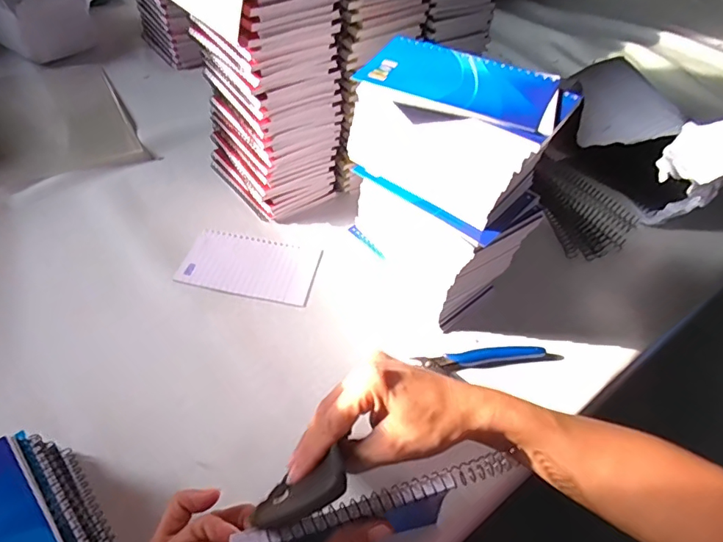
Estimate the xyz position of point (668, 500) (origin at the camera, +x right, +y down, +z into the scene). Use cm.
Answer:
(19.2, 14.3, 30.5)

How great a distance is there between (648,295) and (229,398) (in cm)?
47.9

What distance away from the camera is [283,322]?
1.509ft

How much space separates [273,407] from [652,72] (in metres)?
0.876

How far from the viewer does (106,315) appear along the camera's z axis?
0.450 metres

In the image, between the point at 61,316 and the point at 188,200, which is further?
the point at 188,200

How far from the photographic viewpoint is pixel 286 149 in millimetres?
496

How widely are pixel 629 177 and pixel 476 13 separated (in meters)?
0.270

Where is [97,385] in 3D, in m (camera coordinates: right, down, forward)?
(-0.221, 0.096, 0.410)

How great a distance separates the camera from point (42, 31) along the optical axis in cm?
68.2

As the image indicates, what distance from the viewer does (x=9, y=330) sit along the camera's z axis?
42.7 cm

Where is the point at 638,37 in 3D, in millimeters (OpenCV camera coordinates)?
(510, -432, 904)

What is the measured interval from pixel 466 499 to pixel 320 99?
37.6 cm

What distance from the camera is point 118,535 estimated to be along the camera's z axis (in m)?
0.326

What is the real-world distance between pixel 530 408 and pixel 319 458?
0.139 m

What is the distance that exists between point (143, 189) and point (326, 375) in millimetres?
316

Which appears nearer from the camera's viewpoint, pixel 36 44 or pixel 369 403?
pixel 369 403

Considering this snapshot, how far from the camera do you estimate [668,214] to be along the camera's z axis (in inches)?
22.06

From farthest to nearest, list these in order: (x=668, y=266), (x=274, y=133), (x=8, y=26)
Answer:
1. (x=8, y=26)
2. (x=668, y=266)
3. (x=274, y=133)

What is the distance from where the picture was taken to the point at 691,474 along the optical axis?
304 mm

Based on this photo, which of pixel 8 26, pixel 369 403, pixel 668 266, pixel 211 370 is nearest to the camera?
pixel 369 403

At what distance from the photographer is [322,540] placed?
0.277 meters

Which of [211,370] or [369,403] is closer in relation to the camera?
[369,403]
